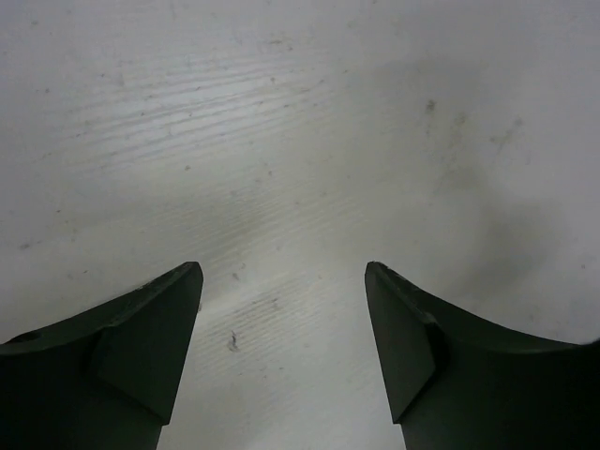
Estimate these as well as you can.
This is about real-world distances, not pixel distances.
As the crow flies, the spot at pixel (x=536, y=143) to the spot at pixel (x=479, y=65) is 3.7 inches.
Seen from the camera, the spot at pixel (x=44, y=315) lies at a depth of 6.1 inches.
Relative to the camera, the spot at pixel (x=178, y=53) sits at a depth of 6.9 inches.
